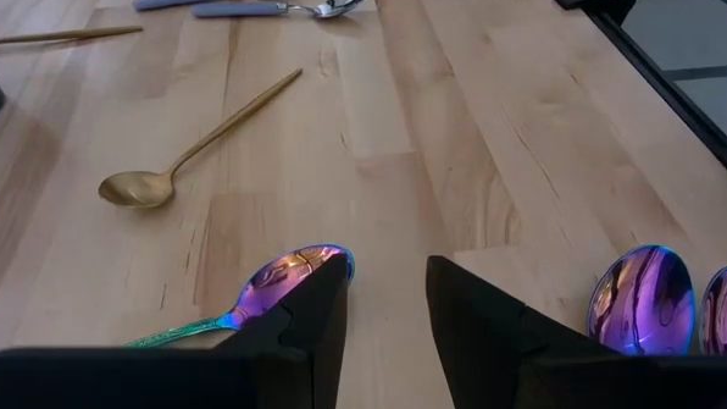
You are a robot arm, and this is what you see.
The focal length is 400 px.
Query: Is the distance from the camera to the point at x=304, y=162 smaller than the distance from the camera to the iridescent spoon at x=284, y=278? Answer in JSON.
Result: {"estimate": false}
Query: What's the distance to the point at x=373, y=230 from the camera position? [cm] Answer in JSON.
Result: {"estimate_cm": 23.0}
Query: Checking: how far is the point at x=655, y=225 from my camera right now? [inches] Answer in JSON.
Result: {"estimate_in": 9.2}
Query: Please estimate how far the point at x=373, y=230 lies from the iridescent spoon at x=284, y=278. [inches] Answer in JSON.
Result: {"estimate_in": 2.6}
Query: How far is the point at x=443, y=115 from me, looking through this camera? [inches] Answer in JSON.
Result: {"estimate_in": 11.4}
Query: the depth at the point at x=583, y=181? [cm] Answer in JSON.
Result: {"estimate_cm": 25.3}
